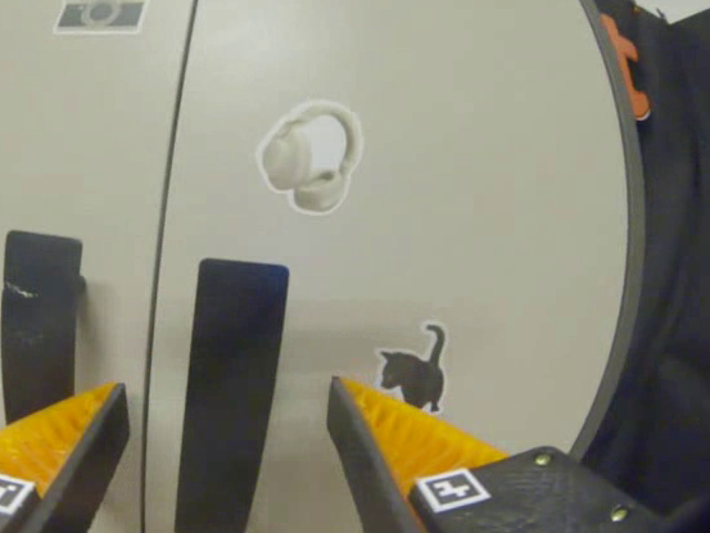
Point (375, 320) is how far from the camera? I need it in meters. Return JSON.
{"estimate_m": 0.205}
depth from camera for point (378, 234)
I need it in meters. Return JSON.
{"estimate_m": 0.204}
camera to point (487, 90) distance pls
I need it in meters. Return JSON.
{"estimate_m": 0.226}
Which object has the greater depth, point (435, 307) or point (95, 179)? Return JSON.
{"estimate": "point (435, 307)"}
